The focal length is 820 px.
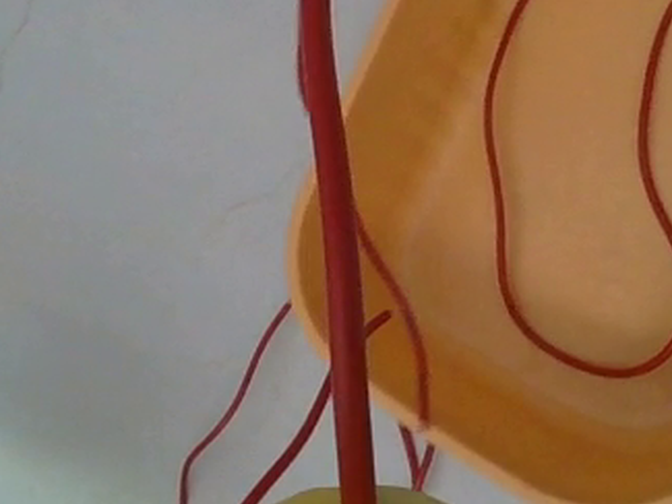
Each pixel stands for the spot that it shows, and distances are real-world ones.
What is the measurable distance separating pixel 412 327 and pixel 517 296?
0.043 meters

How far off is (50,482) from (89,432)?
39 mm

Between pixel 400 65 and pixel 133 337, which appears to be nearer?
pixel 400 65

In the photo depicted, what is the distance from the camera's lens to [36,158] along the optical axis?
0.448m

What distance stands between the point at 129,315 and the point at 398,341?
159 mm

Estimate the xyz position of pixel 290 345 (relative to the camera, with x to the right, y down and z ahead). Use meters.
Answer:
(-0.020, 0.042, 0.362)

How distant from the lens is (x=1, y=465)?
17.57 inches

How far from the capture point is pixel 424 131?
32.0 cm

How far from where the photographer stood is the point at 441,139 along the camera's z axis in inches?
12.76

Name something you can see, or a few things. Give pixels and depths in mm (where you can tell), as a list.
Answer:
- orange bin (400, 267): 332 mm
- red cable (333, 162)

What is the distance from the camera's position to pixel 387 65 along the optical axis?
0.935ft

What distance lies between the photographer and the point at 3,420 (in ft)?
1.468

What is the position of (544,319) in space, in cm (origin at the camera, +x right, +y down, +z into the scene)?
(7.9, 2.5, 30.5)

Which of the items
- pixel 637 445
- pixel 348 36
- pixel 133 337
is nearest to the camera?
pixel 637 445

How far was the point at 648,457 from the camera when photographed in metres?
0.269

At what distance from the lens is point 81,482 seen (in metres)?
0.417

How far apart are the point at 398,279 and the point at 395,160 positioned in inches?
1.98

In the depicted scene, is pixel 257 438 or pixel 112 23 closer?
pixel 257 438
